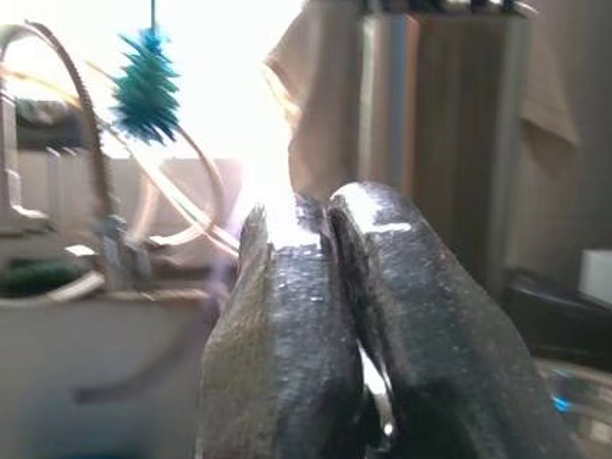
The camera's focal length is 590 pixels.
Compare the depth of the spot at pixel (107,189) and the spot at pixel (252,186); which is closer to the camera? The spot at pixel (107,189) is nearer.
Compare the depth of the spot at pixel (395,140) and the spot at pixel (18,135); which is closer to the camera? The spot at pixel (395,140) is nearer.
Compare the depth of the spot at pixel (306,6) and the spot at pixel (460,33); which is closer to the camera? The spot at pixel (460,33) is nearer.
What depth does the camera see the spot at pixel (500,176) at in centimetres? Estimated at 40.0 cm.
If I drew a straight line from the spot at pixel (252,186) to the spot at pixel (500,176), how long would it be in centimetres? I get 26.6 cm.
What distance is there between the spot at pixel (460,33) and the spot at pixel (107,189) in centimetres? Roughly 26.2 cm.
